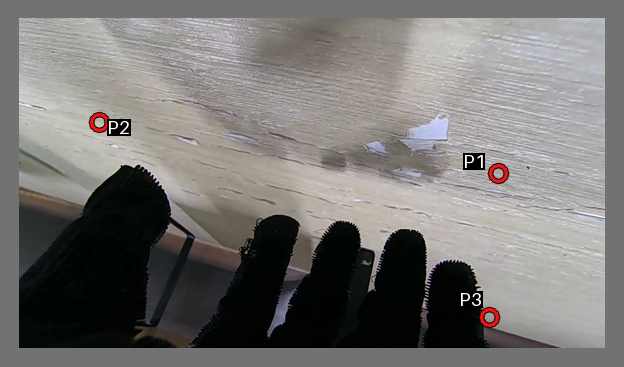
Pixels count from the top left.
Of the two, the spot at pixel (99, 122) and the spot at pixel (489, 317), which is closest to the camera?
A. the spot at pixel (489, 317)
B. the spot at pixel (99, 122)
B.
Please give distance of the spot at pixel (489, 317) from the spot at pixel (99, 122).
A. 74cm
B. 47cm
B.
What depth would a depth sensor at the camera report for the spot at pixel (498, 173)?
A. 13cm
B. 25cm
A.
